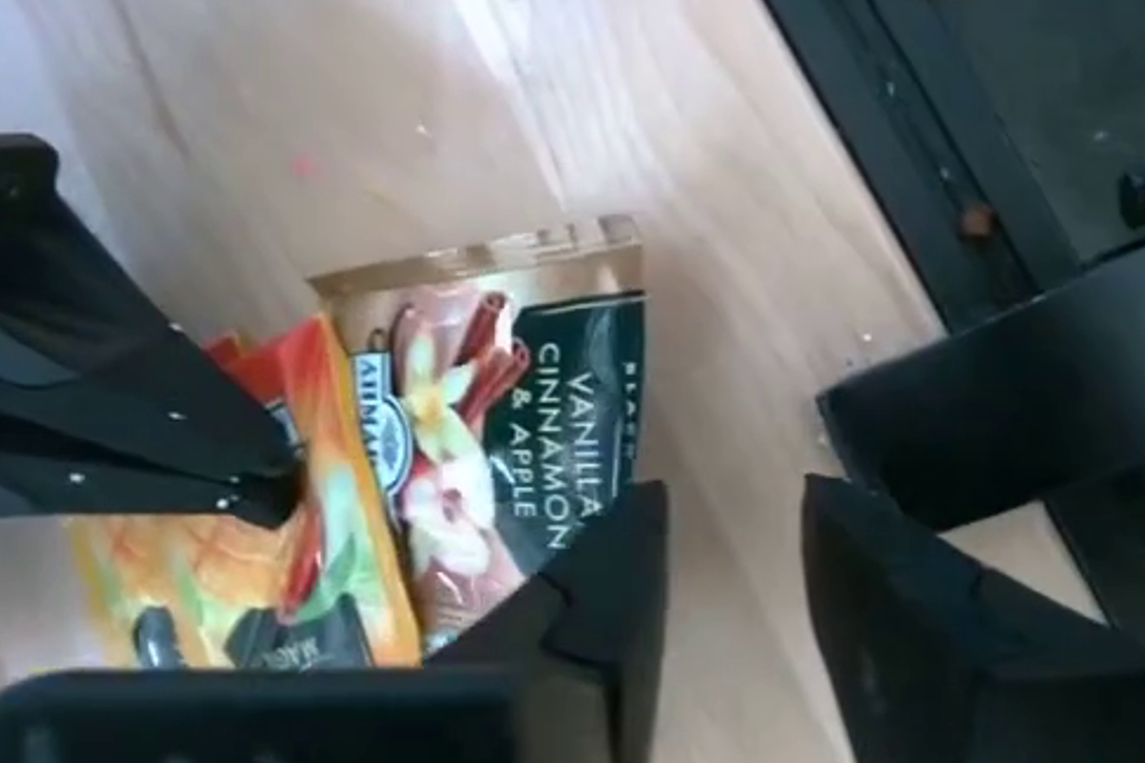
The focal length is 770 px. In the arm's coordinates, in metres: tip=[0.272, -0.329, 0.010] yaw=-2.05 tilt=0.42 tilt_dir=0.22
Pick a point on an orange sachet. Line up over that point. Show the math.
Orange sachet: at (286, 549)
Going straight down, the gripper lands at: (742, 481)
Gap right in the image ≈ -0.090 m
Gap up in the image ≈ -0.018 m
Image right, in the arm's axes = (cos(yaw), sin(yaw)) = (cos(-2.05), sin(-2.05)) = (-0.461, -0.887)
Image up, in the arm's axes = (-sin(yaw), cos(yaw)) = (0.887, -0.461)
Move = gap right × image right + gap up × image up = -0.090 × (-0.461, -0.887) + (-0.018) × (0.887, -0.461) = (0.026, 0.088) m
New position = tip + move = (0.272, -0.329) + (0.026, 0.088) = (0.298, -0.241) m
Distance to move = √(0.026² + 0.088²) = 0.092 m
Lined up already (within 0.02 m)? 0.092 ≥ 0.02, so no
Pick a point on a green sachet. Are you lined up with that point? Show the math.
Green sachet: at (514, 436)
Going straight down, the gripper lands at: (742, 481)
Gap right in the image ≈ -0.037 m
Gap up in the image ≈ 0.007 m
Image right, in the arm's axes = (cos(yaw), sin(yaw)) = (cos(-2.05), sin(-2.05)) = (-0.461, -0.887)
Image up, in the arm's axes = (-sin(yaw), cos(yaw)) = (0.887, -0.461)
Move = gap right × image right + gap up × image up = -0.037 × (-0.461, -0.887) + 0.007 × (0.887, -0.461) = (0.023, 0.030) m
New position = tip + move = (0.272, -0.329) + (0.023, 0.030) = (0.295, -0.299) m
Distance to move = √(0.023² + 0.030²) = 0.038 m
Lined up (within 0.02 m)? 0.038 ≥ 0.02, so no
